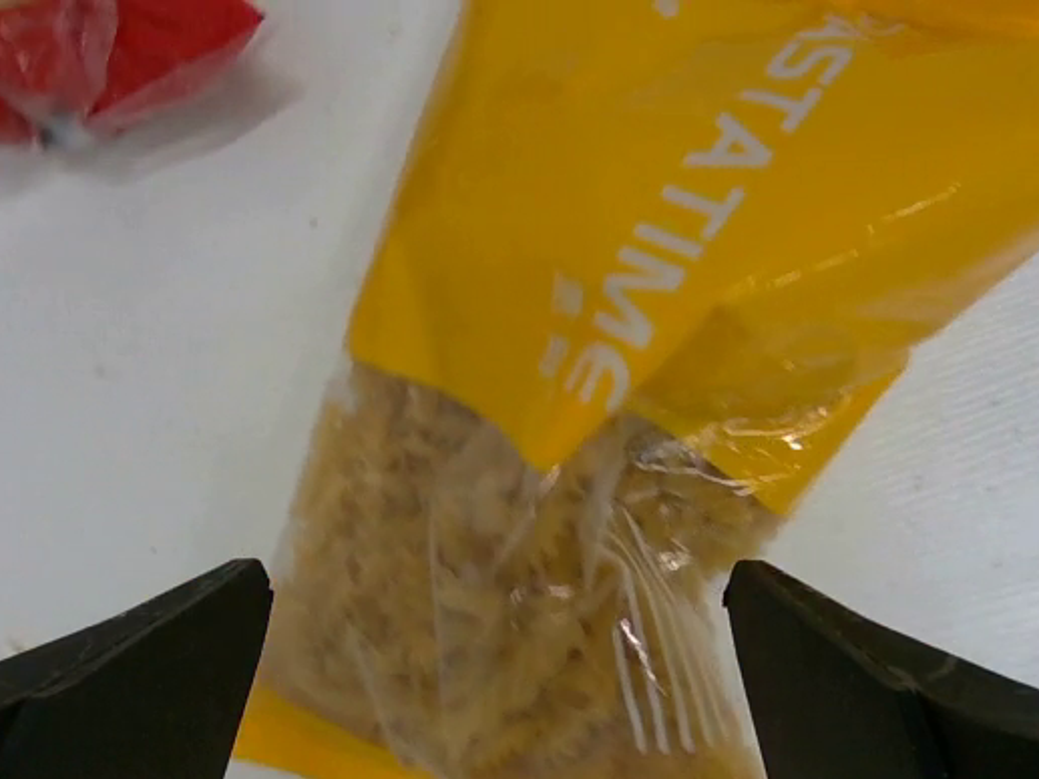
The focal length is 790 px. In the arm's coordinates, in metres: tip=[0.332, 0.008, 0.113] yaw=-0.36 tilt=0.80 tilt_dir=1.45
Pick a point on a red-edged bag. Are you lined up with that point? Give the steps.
Red-edged bag: at (15, 71)
Where the gripper would land, going straight down: (554, 542)
Error right in the image ~ -0.176 m
Error up in the image ~ 0.137 m
Image right, in the arm's axes = (cos(yaw), sin(yaw)) = (cos(-0.36), sin(-0.36)) = (0.936, -0.352)
Image up, in the arm's axes = (-sin(yaw), cos(yaw)) = (0.352, 0.936)
Move = error right * image right + error up * image up = -0.176 * (0.936, -0.352) + 0.137 * (0.352, 0.936) = (-0.117, 0.190) m
Goal = tip + move = (0.332, 0.008) + (-0.117, 0.190) = (0.215, 0.198) m
Length of the move = sqrt((-0.117)**2 + 0.190**2) = 0.223 m
Lined up (within 0.02 m)? 0.223 >= 0.02, so no
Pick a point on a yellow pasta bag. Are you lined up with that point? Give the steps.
Yellow pasta bag: at (684, 229)
Where the gripper would land, going straight down: (554, 542)
Error right in the image ~ 0.030 m
Error up in the image ~ 0.067 m
Image right, in the arm's axes = (cos(yaw), sin(yaw)) = (cos(-0.36), sin(-0.36)) = (0.936, -0.352)
Image up, in the arm's axes = (-sin(yaw), cos(yaw)) = (0.352, 0.936)
Move = error right * image right + error up * image up = 0.030 * (0.936, -0.352) + 0.067 * (0.352, 0.936) = (0.052, 0.052) m
Goal = tip + move = (0.332, 0.008) + (0.052, 0.052) = (0.384, 0.060) m
Length of the move = sqrt(0.052**2 + 0.052**2) = 0.074 m
Lined up (within 0.02 m)? 0.074 >= 0.02, so no
